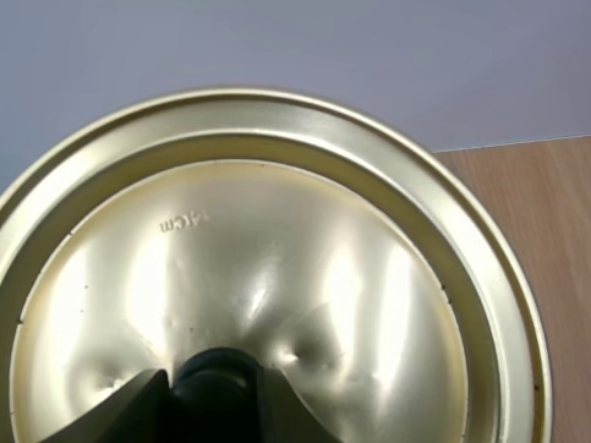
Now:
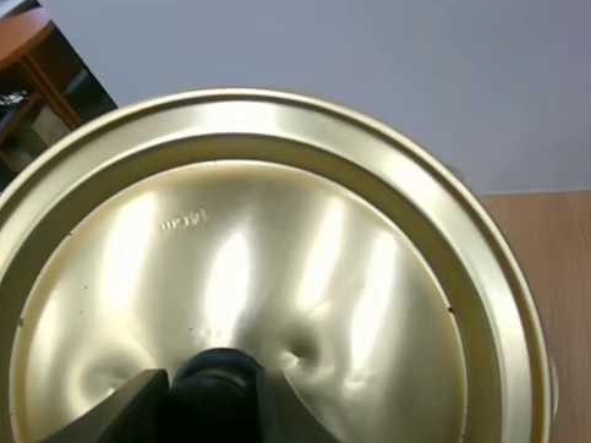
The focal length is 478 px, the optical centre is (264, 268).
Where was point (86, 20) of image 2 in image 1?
out of view
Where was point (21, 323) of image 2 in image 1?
moved
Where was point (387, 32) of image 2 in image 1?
out of view
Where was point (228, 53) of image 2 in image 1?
out of view
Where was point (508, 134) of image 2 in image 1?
[386, 97]
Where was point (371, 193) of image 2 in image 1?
moved
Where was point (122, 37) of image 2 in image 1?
out of view
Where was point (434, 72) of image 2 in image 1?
[282, 22]
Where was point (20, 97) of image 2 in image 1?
out of view
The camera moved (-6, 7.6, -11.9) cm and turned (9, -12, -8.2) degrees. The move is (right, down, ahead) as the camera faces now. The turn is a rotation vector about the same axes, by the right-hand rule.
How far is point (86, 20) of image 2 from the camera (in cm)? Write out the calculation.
In image 1: out of view, so can't triangulate
Depth by eye ≈ 46.5 cm
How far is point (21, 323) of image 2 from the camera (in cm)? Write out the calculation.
In image 1: it moved, so can't triangulate
Depth by eye ≈ 15.2 cm
